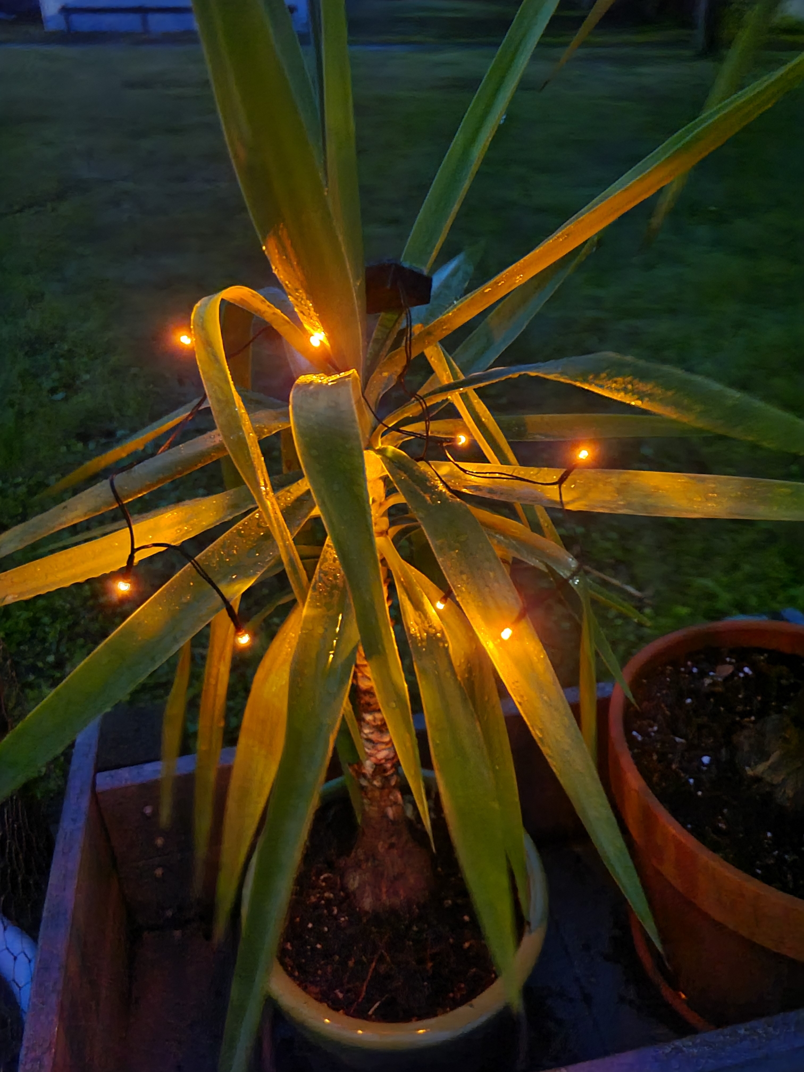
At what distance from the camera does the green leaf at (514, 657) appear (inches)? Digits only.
31.8
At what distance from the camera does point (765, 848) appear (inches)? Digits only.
44.5
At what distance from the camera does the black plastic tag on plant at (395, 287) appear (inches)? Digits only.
34.9
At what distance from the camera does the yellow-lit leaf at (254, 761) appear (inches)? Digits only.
36.8
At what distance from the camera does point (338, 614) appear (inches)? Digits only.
33.8
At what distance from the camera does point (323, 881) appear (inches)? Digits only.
46.5
